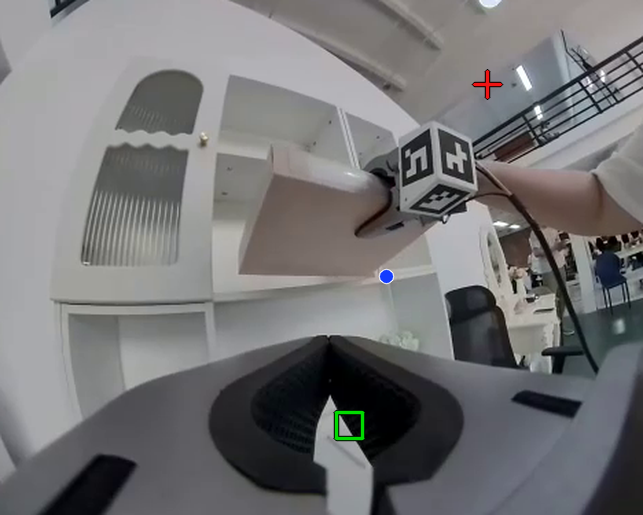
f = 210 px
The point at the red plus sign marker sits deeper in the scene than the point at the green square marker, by 279.1 centimeters.
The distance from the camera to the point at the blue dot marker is 54.0 centimeters.
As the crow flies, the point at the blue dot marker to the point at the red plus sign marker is 573.4 centimeters.
